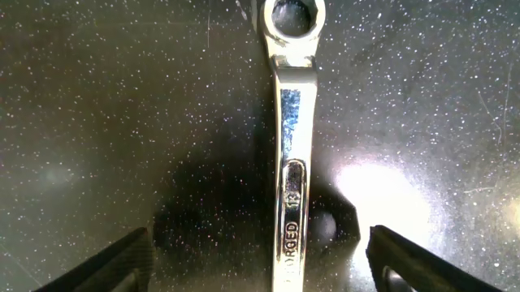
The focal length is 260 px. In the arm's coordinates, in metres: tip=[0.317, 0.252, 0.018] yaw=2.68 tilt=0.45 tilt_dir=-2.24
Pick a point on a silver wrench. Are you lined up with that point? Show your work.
Silver wrench: at (292, 162)
Going straight down, the gripper lands at: (254, 233)
Offset right in the image ~ 0.013 m
Offset up in the image ~ 0.030 m
Image right, in the arm's axes = (cos(yaw), sin(yaw)) = (cos(2.68), sin(2.68)) = (-0.895, 0.445)
Image up, in the arm's axes = (-sin(yaw), cos(yaw)) = (-0.445, -0.895)
Move = offset right * image right + offset up * image up = 0.013 * (-0.895, 0.445) + 0.030 * (-0.445, -0.895) = (-0.025, -0.021) m
Target = tip + move = (0.317, 0.252) + (-0.025, -0.021) = (0.292, 0.231) m
Length of the move = sqrt((-0.025)**2 + (-0.021)**2) = 0.033 m
Lined up (within 0.02 m)? 0.033 >= 0.02, so no
